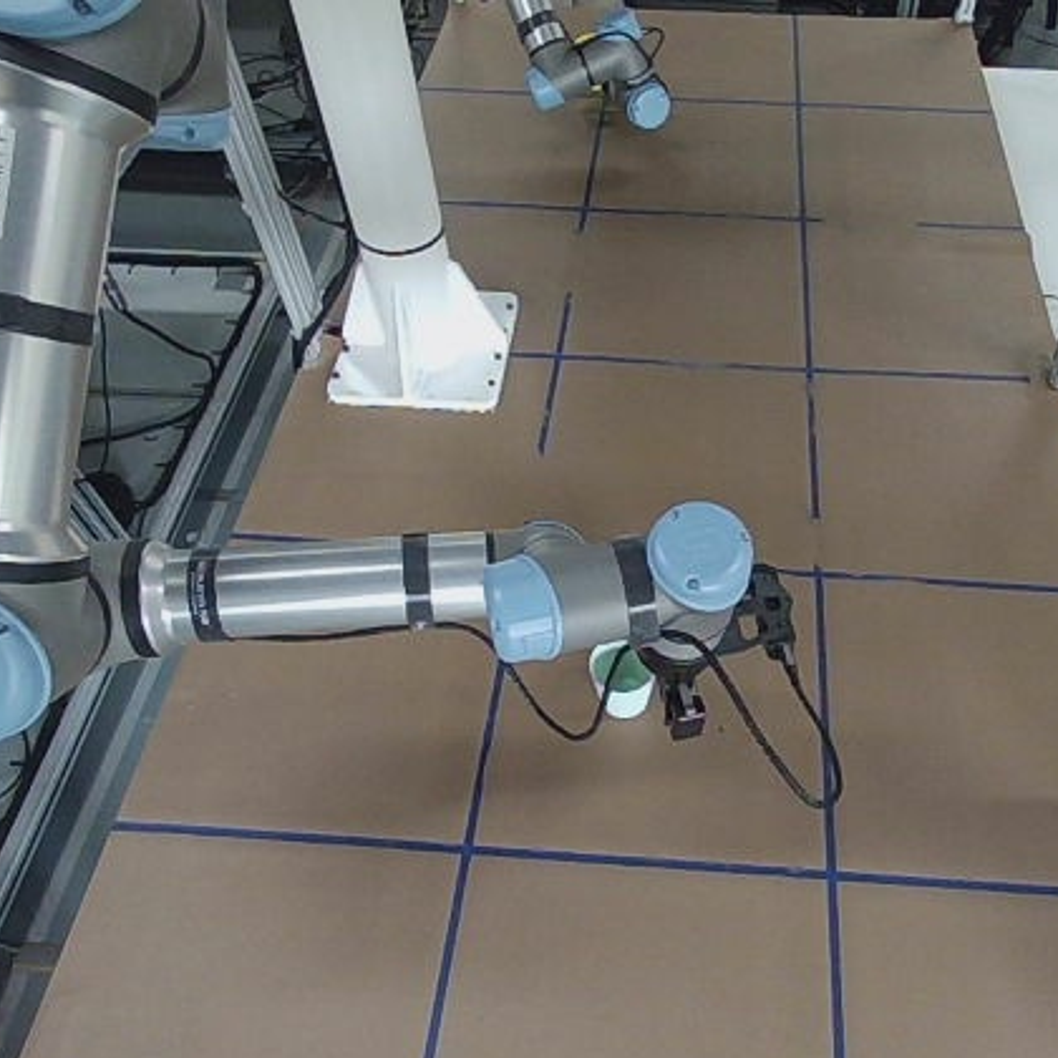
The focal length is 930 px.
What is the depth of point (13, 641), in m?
0.56
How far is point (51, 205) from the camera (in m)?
0.54
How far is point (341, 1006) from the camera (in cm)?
93.2
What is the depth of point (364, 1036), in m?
0.92
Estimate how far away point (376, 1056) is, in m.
0.91
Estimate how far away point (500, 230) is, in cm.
168.3
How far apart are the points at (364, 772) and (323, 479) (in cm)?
47.3
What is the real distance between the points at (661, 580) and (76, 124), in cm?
44.6
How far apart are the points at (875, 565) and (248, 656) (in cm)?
81.7
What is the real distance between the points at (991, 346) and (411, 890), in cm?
119.3
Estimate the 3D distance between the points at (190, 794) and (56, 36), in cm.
79.3
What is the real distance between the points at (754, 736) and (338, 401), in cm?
81.5
